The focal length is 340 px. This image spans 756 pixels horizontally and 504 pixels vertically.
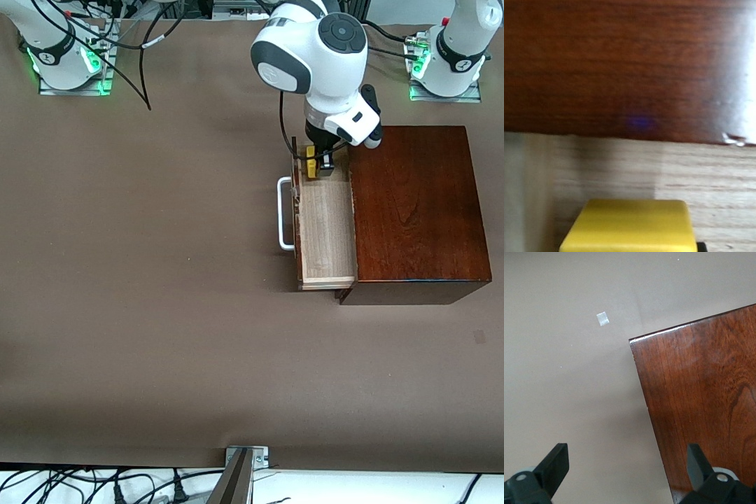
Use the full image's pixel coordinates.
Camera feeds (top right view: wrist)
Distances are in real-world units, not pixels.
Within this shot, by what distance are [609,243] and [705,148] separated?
10.4cm

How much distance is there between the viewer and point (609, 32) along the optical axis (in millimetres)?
116

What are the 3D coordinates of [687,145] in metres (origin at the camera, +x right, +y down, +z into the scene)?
(0.036, 0.012, 0.203)

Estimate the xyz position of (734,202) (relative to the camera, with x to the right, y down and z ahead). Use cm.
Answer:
(6.7, 4.9, 20.6)

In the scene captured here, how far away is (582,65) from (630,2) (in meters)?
0.027

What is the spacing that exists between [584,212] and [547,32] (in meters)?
0.075

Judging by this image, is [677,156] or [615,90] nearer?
[615,90]

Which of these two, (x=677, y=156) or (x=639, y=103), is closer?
(x=639, y=103)

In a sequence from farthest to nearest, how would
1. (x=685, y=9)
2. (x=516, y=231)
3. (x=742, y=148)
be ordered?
(x=742, y=148)
(x=516, y=231)
(x=685, y=9)

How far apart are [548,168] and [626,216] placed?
7.3 cm

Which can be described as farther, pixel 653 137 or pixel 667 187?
pixel 667 187

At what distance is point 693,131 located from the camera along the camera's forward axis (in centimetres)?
11.6

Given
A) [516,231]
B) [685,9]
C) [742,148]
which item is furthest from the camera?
[742,148]

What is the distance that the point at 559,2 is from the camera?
0.384 feet

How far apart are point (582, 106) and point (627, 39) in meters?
0.028

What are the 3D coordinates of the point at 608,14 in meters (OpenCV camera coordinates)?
(-0.007, -0.038, 0.116)

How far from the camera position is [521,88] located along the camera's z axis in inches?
4.72

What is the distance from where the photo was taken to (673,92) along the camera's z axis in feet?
0.381

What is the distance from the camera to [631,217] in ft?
0.462

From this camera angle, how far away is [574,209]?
0.690 feet

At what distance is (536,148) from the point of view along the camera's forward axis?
0.178m

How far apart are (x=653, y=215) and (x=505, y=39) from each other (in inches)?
3.53

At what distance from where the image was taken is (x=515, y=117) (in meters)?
0.121
